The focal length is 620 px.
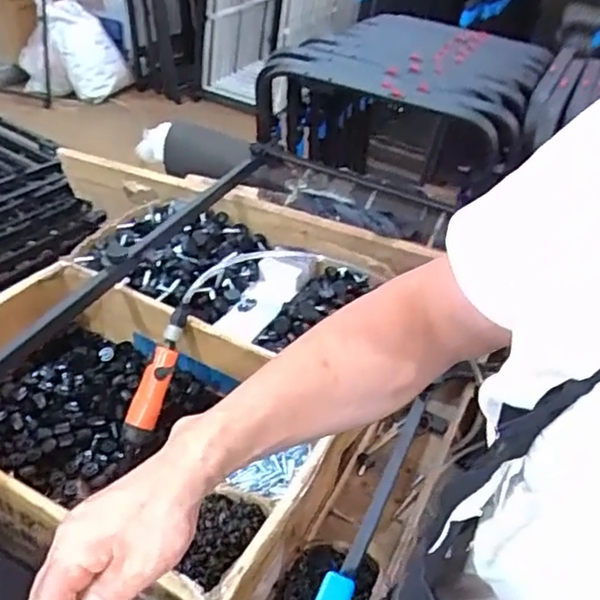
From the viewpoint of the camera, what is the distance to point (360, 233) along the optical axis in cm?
112.7

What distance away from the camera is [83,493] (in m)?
0.84

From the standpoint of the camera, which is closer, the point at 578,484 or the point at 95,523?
the point at 578,484

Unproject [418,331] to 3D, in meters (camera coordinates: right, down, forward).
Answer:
(0.094, 0.025, 0.491)

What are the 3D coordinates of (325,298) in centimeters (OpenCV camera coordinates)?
(4.4, -0.2, 106.6)

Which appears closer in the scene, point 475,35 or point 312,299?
point 312,299

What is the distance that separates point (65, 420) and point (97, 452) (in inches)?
2.63

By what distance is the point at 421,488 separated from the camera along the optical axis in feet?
3.12

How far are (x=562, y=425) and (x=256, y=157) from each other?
98.2 cm

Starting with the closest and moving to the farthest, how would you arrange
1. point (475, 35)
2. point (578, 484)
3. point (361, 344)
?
point (578, 484), point (361, 344), point (475, 35)

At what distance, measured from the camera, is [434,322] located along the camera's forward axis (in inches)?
19.27

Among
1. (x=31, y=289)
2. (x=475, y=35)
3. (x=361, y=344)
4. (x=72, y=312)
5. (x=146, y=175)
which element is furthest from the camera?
(x=475, y=35)

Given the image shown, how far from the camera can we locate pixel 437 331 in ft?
1.60

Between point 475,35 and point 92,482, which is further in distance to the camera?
point 475,35

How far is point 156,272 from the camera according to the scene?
3.395 feet

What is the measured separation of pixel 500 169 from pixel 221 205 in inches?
20.72

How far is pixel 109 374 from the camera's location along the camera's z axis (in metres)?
0.94

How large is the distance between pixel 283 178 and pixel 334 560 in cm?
73.9

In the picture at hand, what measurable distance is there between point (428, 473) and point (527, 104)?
2.330ft

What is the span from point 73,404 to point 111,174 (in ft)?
1.76

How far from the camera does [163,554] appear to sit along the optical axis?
16.16 inches

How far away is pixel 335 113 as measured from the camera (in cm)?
151.0

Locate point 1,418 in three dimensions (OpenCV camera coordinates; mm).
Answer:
(-423, 168, 877)
